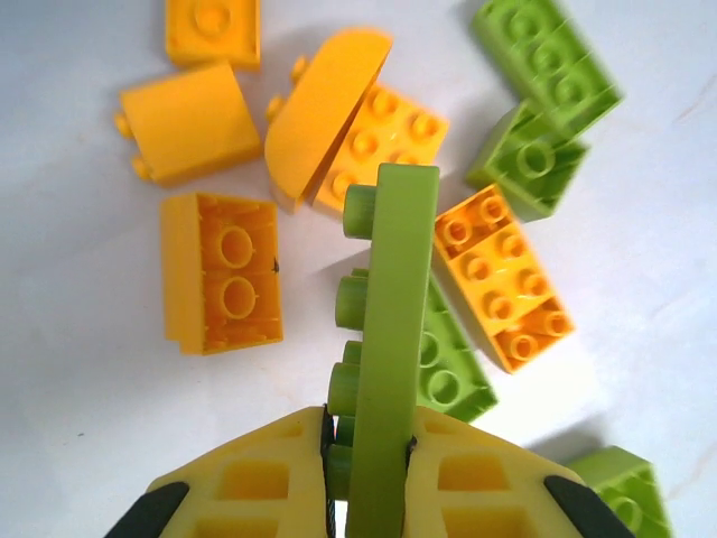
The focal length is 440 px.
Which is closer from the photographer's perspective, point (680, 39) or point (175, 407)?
point (175, 407)

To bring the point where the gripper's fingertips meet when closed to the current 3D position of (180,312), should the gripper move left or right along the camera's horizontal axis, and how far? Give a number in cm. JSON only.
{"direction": "left", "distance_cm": 5.4}

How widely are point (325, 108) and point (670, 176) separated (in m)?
0.16

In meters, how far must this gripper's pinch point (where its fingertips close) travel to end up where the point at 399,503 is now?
0.02

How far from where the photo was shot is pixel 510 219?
16.3 centimetres

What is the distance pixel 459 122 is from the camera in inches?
7.08

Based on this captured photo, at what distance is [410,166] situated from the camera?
0.231ft

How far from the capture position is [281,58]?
6.61 inches

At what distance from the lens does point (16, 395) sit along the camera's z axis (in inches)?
5.81

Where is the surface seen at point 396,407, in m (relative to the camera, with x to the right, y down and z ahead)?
(0.006, 0.022, 0.070)

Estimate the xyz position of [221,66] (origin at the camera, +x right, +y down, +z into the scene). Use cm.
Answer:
(-4.7, -6.9, 14.9)

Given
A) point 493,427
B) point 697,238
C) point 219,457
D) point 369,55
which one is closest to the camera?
point 219,457

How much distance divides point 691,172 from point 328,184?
0.17 metres

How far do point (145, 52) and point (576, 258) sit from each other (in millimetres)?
188

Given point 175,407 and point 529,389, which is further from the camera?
point 529,389

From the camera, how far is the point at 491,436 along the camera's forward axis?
76mm

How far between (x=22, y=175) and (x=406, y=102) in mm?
136

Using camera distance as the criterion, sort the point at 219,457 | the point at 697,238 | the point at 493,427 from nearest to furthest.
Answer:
the point at 219,457 < the point at 493,427 < the point at 697,238

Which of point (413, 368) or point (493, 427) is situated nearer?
point (413, 368)

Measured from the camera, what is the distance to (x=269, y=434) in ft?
0.26

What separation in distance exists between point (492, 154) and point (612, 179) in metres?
0.07

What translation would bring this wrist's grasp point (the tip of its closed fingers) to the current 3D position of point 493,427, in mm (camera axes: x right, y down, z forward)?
(53, 29, 83)

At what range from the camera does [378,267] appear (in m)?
0.07

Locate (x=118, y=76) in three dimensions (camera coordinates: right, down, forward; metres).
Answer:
(-0.087, -0.069, 0.157)

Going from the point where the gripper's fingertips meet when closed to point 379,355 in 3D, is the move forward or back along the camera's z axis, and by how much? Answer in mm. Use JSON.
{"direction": "back", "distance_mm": 23}

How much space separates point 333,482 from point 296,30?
0.530 feet

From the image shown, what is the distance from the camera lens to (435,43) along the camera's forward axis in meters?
0.18
